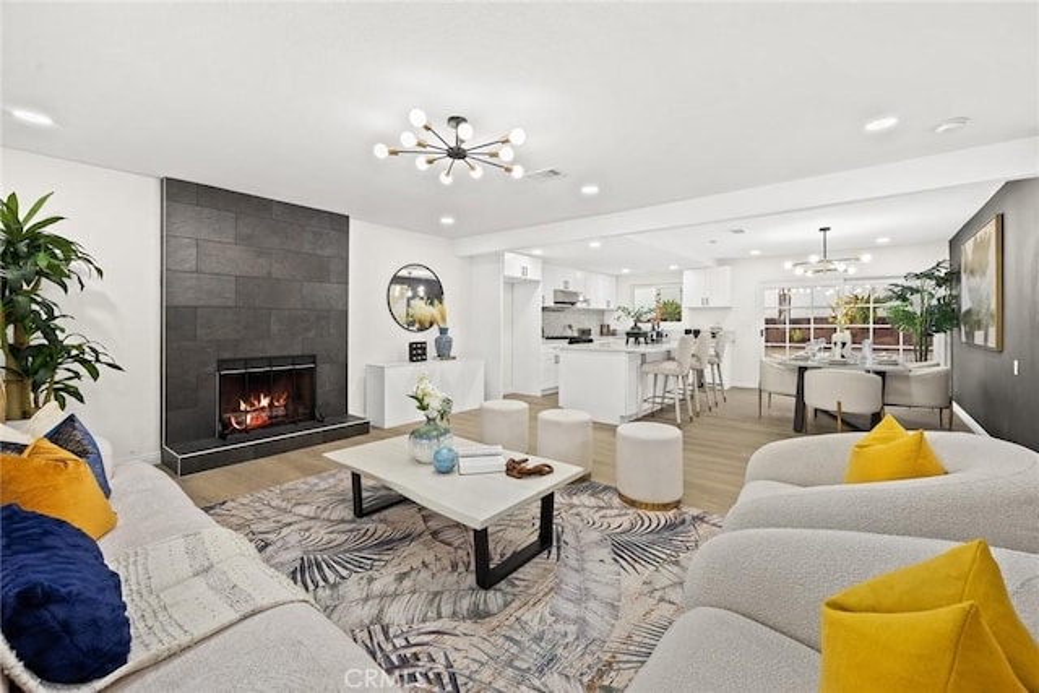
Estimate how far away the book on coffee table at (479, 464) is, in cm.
246.1
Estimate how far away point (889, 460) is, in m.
1.616
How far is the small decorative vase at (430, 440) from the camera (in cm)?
257.2
